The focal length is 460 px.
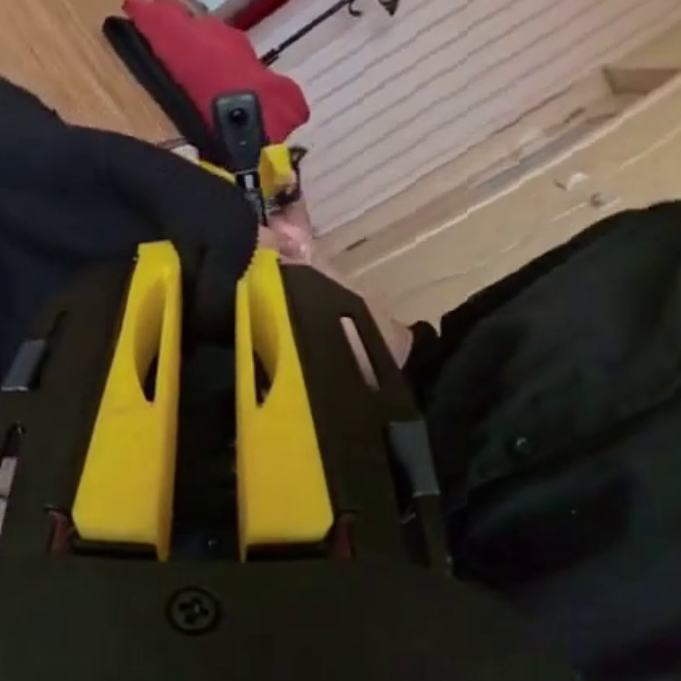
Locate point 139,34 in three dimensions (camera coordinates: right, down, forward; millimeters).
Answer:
(-402, -649, 756)

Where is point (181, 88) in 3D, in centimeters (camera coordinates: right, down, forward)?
(-32.3, -54.1, 83.5)

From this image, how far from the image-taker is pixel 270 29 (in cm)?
273.2

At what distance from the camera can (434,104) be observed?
3.08 m

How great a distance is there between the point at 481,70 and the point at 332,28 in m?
1.13

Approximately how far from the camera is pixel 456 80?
2970 millimetres

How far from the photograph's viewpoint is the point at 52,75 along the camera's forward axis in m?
0.54

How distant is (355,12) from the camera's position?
8.603ft

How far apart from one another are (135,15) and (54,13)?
0.661 ft

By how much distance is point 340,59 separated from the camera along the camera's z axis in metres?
2.88

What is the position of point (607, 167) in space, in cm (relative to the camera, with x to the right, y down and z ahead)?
(123.7, -69.3, 181.8)

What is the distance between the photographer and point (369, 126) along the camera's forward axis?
10.406 feet

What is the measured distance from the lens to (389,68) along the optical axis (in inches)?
115.28

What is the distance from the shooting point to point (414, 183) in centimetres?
339.6
